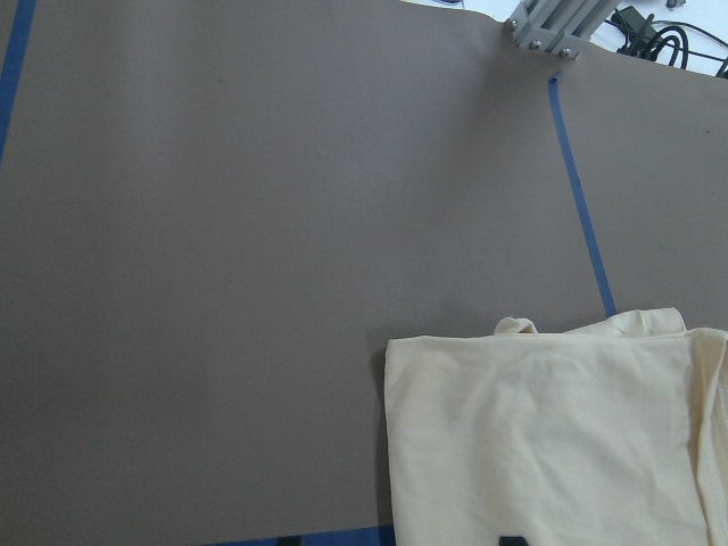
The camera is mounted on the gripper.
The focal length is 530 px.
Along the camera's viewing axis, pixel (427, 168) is 38.0 centimetres out.
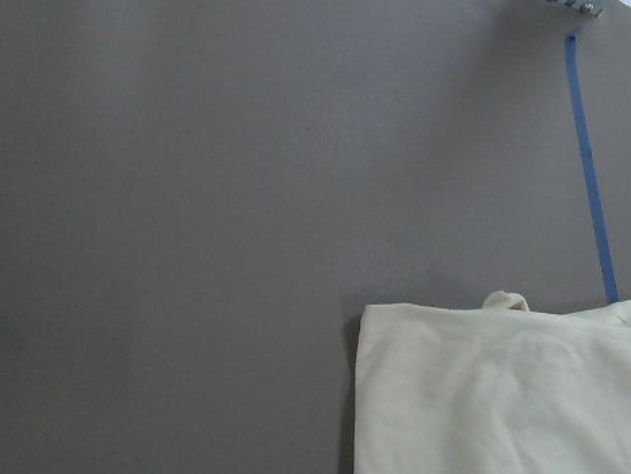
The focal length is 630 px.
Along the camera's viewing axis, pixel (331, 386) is 31.5 centimetres out.
